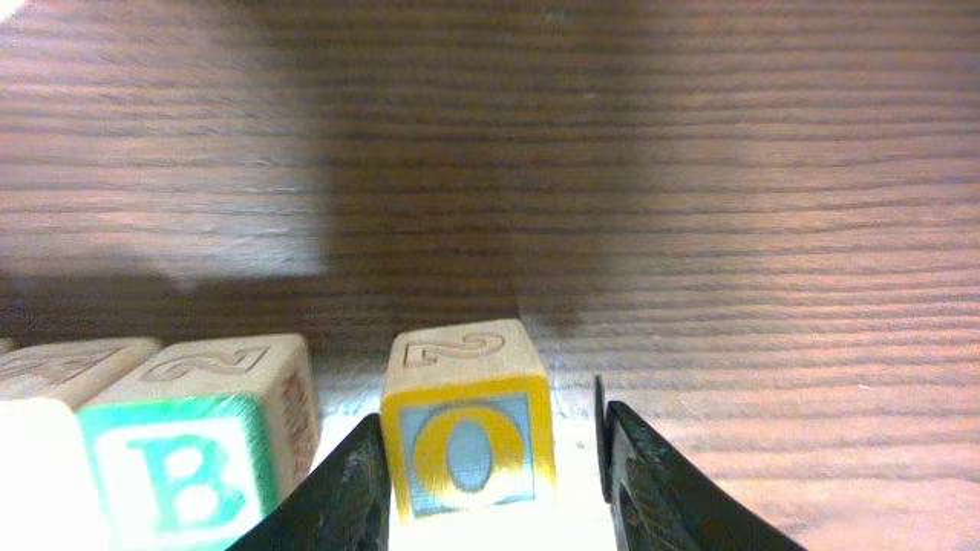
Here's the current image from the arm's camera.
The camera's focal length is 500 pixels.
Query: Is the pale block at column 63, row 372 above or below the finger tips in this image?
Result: above
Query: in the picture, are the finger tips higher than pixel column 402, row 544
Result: yes
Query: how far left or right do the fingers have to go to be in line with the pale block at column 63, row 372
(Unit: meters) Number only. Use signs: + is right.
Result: -0.08
